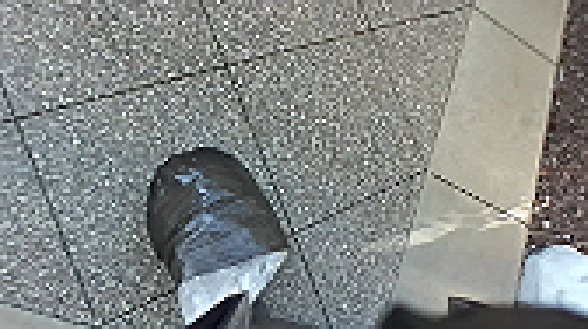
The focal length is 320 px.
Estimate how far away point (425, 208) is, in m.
1.17
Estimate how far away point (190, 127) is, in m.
0.94
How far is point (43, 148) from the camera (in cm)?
81.8
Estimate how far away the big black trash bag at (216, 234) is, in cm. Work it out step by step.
Physical size ≈ 24.9 cm
Endpoints: (162, 258), (271, 211)
Size in pixels = √((271 - 162)² + (258 - 211)²) = 119 px
Depth = focal length × physical size / size in pixels = 320 × 24.9 / 119 = 67.0 cm
